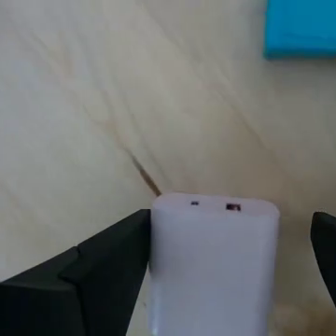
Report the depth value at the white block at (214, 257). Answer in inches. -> 3.8 inches
